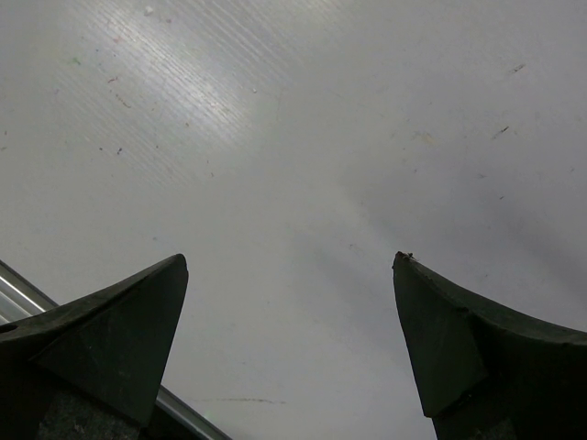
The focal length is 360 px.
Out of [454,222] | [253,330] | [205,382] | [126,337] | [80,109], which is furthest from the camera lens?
[205,382]

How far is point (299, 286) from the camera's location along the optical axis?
289 mm

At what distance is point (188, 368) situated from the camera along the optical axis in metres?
0.35

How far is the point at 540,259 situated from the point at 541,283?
1.9 centimetres

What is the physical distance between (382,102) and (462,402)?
0.19 meters

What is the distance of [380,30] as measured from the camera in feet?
0.70

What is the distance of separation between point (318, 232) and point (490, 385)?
200mm

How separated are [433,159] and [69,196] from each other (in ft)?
0.95

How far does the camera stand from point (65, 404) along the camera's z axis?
0.07 meters

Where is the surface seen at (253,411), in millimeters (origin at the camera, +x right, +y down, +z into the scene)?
(-46, 189, 351)

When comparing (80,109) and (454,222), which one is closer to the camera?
(454,222)

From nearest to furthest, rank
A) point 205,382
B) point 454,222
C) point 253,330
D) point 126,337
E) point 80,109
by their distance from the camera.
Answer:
point 126,337, point 454,222, point 80,109, point 253,330, point 205,382

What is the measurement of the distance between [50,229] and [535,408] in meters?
0.37

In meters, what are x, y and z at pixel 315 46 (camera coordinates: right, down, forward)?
(0.009, -0.108, 0.225)

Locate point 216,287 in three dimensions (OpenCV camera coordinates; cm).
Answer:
(-7.1, 5.9, 30.5)

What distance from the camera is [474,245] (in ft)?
0.82

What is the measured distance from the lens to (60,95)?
0.884 feet

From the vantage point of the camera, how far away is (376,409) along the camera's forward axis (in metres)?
0.32

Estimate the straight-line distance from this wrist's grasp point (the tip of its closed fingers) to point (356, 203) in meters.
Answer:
0.12

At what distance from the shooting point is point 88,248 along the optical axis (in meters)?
0.32

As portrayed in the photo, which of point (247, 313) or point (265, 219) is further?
point (247, 313)

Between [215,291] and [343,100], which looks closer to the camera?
[343,100]

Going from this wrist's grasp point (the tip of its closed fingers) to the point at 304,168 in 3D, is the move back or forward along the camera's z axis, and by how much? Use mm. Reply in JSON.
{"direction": "forward", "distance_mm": 105}

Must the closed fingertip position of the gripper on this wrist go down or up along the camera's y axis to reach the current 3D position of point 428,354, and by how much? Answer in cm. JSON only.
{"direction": "down", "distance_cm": 2.3}

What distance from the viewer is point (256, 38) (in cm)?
23.0

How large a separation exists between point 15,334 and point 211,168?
0.21 m

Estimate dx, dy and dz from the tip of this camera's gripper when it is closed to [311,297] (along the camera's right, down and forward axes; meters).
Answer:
(0.014, 0.046, 0.142)
